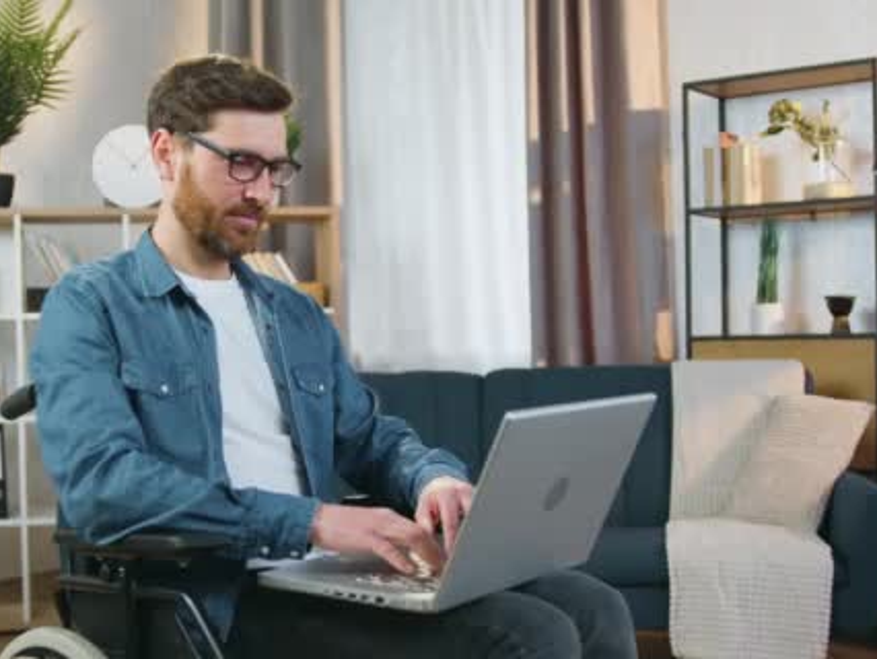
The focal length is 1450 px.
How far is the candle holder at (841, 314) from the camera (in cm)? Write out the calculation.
Endpoints: (839, 294), (839, 335)
True size ≈ 11.6 cm
Size in pixels = 335 − 294 = 41 px
Distance = focal length × true size ÷ size in pixels = 1450 × 11.6 ÷ 41 = 410.2 cm
